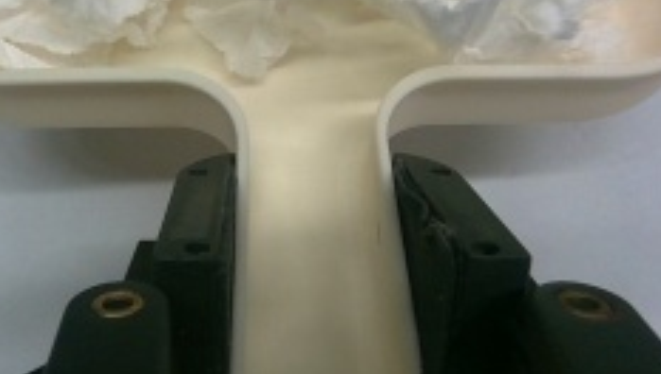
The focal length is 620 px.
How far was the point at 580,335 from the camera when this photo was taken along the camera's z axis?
0.065 metres

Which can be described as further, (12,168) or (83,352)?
(12,168)

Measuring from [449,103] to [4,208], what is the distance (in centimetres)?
11.5

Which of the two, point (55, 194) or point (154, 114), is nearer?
point (154, 114)

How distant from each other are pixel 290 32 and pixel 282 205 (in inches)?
1.61

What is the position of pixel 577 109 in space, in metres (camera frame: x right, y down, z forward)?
(0.043, -0.014, 0.115)

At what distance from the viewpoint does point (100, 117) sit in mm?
105

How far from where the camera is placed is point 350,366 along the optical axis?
0.090m

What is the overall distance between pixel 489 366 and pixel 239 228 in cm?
3.9

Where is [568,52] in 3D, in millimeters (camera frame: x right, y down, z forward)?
(45, -26, 124)

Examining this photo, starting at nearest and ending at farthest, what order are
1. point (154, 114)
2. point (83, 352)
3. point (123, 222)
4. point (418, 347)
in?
point (83, 352) → point (418, 347) → point (154, 114) → point (123, 222)

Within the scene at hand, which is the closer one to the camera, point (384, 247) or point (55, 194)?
point (384, 247)

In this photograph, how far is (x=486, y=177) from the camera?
0.552ft

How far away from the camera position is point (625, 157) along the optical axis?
0.176m

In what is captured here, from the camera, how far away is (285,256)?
10.0 cm

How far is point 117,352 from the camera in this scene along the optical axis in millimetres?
58

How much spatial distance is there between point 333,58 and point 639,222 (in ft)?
0.298

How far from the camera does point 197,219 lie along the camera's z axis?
8.0 cm

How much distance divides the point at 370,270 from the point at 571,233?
82mm

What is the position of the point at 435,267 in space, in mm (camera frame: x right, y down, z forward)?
(12, 10, 77)

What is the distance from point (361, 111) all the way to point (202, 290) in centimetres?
5.9

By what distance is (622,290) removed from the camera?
15.2 centimetres

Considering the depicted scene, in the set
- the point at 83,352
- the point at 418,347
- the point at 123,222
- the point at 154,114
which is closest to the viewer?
the point at 83,352
